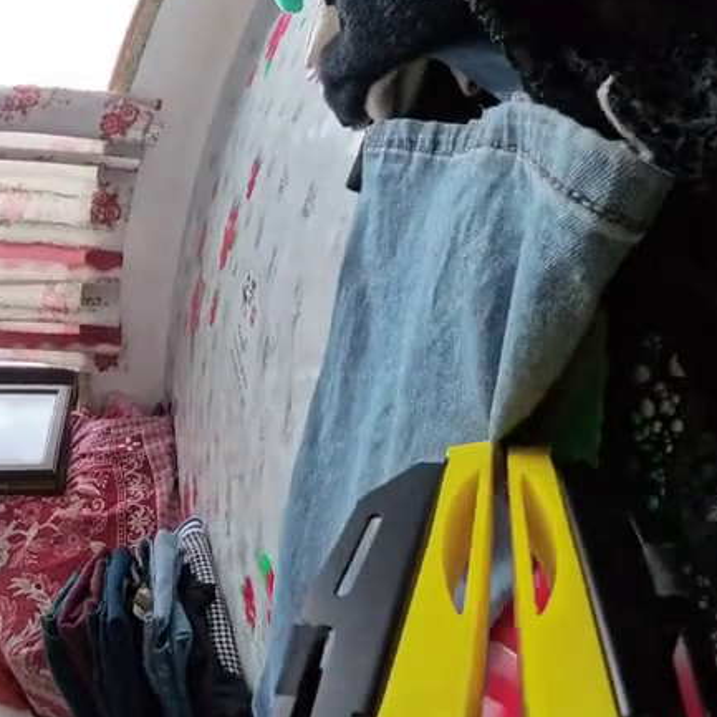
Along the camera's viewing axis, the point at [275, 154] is 0.71 meters out.
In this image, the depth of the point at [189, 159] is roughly 1.46 meters.
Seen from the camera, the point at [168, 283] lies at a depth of 1.65 meters.
